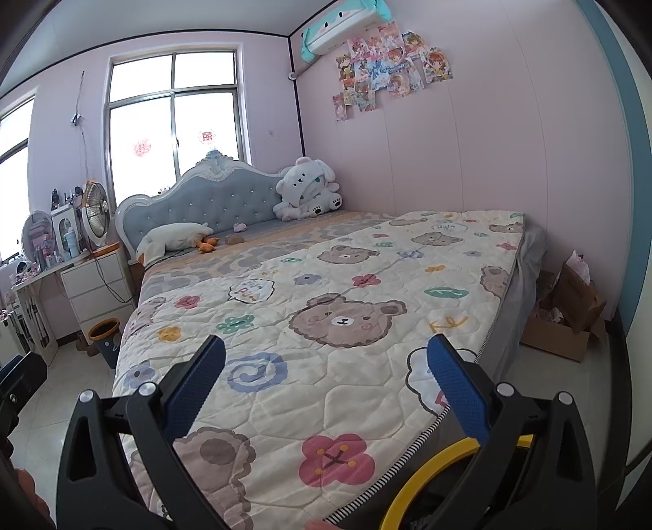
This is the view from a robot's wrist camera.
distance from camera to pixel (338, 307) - 22 inches
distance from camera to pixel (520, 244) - 32 inches
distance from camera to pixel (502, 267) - 25 inches
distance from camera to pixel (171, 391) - 3 inches
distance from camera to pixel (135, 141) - 65 inches
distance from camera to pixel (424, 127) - 59 inches
